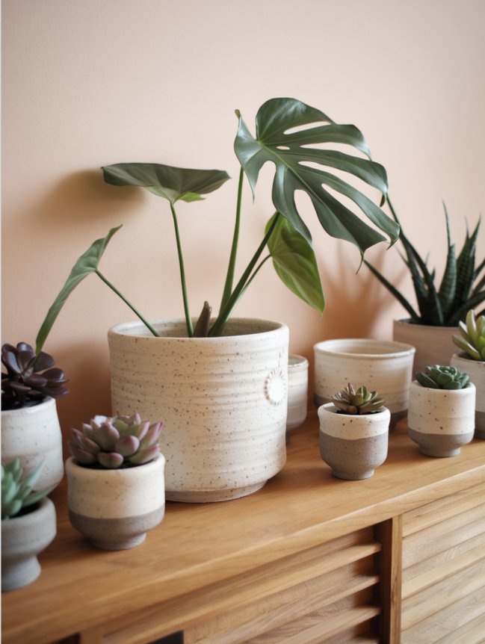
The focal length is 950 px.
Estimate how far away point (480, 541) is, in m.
1.059
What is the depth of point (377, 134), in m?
1.285
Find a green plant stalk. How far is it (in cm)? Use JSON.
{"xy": [234, 245], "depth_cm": 98.5}
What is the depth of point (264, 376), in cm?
93.3
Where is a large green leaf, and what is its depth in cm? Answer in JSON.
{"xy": [310, 170], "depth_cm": 91.2}
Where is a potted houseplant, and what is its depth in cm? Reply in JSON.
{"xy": [225, 341], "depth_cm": 90.3}
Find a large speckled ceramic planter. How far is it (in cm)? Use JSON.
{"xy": [207, 402], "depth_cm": 90.7}
